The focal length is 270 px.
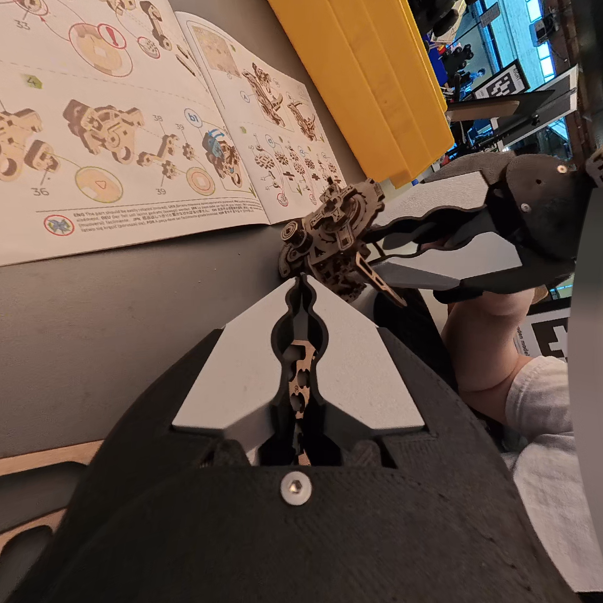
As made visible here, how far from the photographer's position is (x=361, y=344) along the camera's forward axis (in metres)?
0.088

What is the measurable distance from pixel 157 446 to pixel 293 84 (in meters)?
0.321

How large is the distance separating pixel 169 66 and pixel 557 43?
6.466 metres

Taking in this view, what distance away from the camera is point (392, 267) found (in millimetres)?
153

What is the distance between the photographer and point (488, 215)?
7.00 inches

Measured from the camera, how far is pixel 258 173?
0.597ft

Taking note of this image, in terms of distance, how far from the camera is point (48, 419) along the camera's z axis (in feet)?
0.261

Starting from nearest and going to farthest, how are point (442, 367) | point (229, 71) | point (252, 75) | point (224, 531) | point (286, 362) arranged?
point (224, 531)
point (286, 362)
point (229, 71)
point (252, 75)
point (442, 367)

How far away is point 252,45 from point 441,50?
3.935 metres

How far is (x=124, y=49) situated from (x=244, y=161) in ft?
0.238

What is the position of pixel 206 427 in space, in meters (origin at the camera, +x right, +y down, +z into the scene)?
(-0.023, 0.031, 0.065)

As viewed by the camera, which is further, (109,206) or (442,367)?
(442,367)

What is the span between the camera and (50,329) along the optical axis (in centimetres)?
8.5

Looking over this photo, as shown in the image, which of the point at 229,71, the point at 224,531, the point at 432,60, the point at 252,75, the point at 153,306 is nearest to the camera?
the point at 224,531

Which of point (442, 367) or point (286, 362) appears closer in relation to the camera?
point (286, 362)

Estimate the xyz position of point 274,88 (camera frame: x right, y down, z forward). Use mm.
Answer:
(-23, -186, 234)

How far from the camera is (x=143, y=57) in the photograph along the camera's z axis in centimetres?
13.0

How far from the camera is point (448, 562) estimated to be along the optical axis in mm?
41

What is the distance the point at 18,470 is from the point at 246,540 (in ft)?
0.238

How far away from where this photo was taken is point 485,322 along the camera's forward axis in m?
0.272

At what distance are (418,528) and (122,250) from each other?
0.125m

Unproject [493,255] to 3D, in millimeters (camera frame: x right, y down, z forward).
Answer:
(114, -27, 156)

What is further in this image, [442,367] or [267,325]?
[442,367]
